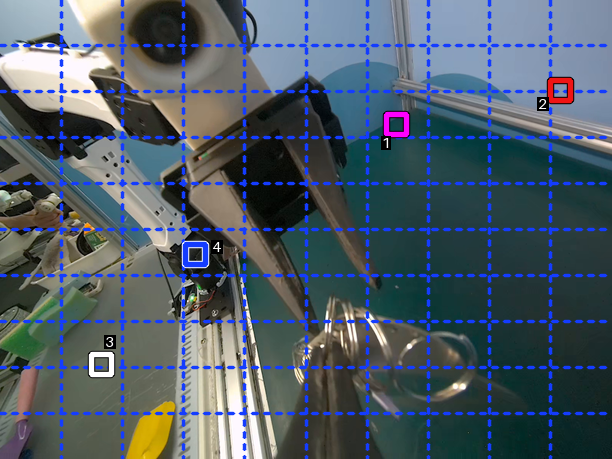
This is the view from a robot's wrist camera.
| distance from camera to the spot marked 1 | 0.826 m |
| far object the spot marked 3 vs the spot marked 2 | The spot marked 3 |
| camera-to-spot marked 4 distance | 0.512 m |
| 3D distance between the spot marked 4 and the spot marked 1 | 0.712 m |
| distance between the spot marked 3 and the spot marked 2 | 1.062 m |
